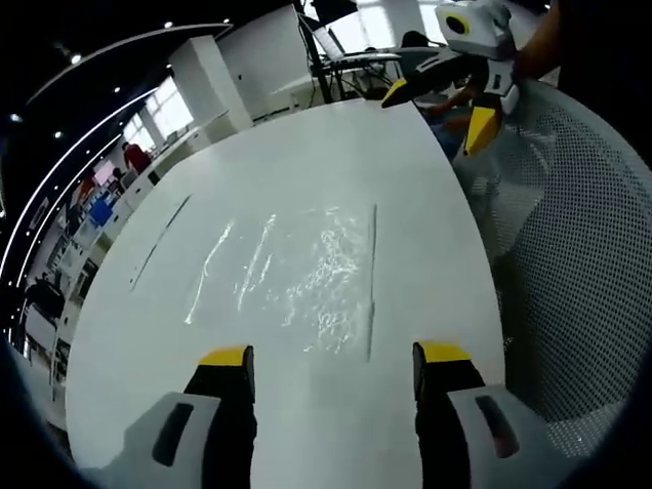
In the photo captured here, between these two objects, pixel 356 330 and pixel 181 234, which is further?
pixel 181 234

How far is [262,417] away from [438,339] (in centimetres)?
15.5

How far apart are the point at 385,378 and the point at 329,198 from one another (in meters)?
0.222

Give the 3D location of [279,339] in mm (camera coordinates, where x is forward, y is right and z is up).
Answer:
(177, -42, -84)

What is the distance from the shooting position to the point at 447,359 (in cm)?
7.4

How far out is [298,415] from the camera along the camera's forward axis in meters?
0.128

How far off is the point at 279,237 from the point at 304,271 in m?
0.068

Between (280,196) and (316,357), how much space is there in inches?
9.52

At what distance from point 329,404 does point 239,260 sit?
197 millimetres

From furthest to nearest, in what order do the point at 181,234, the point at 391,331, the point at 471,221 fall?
the point at 181,234, the point at 471,221, the point at 391,331

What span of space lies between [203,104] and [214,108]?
29.4 cm

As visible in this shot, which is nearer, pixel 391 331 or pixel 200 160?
pixel 391 331

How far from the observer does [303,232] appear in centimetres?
25.5

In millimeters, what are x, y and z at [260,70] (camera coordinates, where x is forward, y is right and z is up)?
(3331, -1405, 3683)

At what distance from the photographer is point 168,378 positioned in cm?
17.2

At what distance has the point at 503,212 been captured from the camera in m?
0.179

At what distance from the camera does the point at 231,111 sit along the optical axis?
10.333 ft

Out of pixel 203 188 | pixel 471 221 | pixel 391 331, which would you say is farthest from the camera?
pixel 203 188

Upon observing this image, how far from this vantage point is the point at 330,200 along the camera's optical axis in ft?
0.914

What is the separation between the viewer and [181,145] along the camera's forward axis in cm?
217.0

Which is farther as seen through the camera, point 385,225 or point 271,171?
point 271,171

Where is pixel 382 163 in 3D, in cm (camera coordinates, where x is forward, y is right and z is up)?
(30.1, 8.5, 12.1)

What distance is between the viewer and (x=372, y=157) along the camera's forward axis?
1.052 feet
